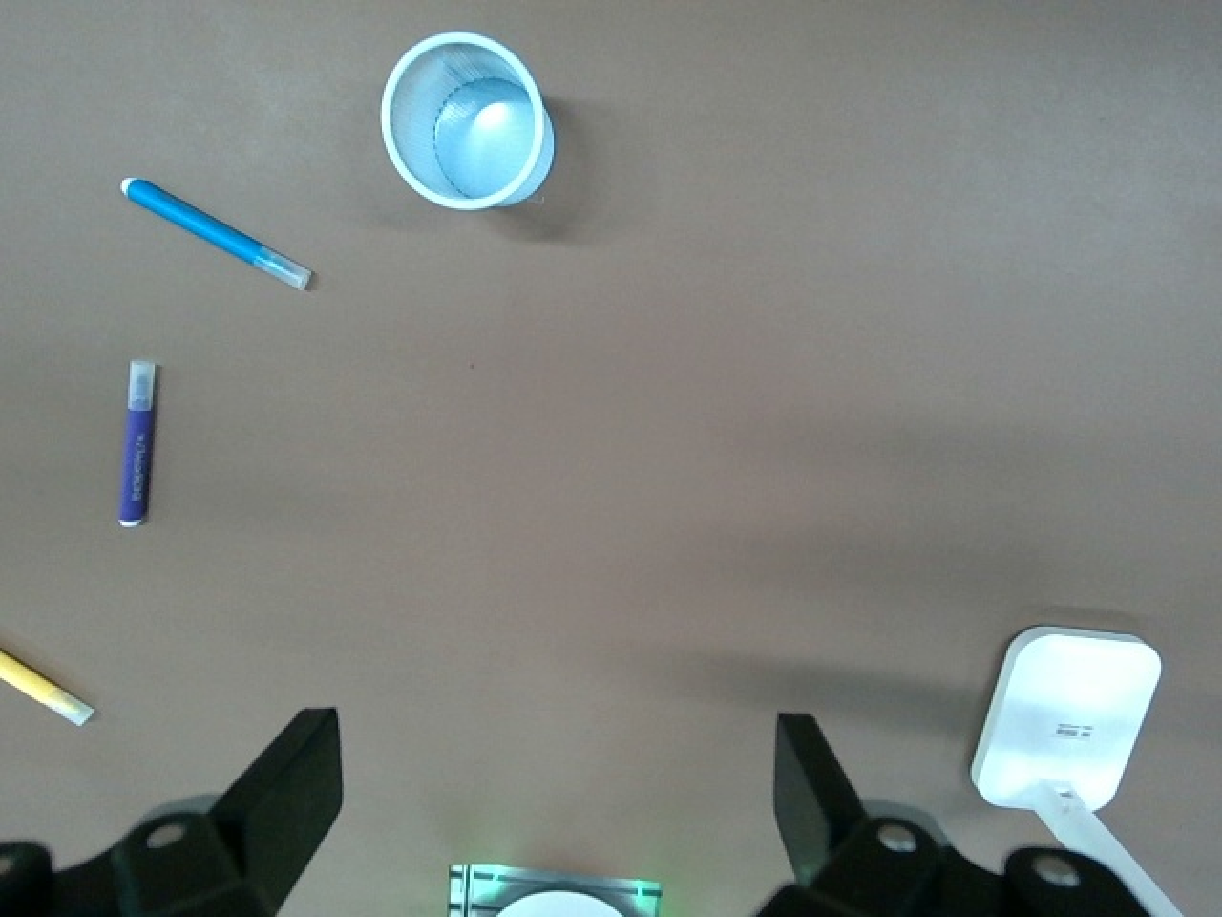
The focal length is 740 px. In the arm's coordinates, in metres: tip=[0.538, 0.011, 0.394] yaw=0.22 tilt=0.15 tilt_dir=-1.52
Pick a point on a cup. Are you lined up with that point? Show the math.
Cup: pixel (468, 138)
Where the gripper would land: (609, 401)
Error right in the image: about -0.089 m
Error up in the image: about 0.178 m
Image right, in the arm's axes = (cos(yaw), sin(yaw)) = (cos(0.22), sin(0.22)) = (0.976, 0.218)
Image up, in the arm's axes = (-sin(yaw), cos(yaw)) = (-0.218, 0.976)
Move = error right * image right + error up * image up = -0.089 * (0.976, 0.218) + 0.178 * (-0.218, 0.976) = (-0.126, 0.154) m
Goal = tip + move = (0.538, 0.011) + (-0.126, 0.154) = (0.412, 0.165) m
Length of the move = sqrt((-0.126)^2 + 0.154^2) = 0.199 m
Lined up (within 0.02 m)? 0.199 >= 0.02, so no
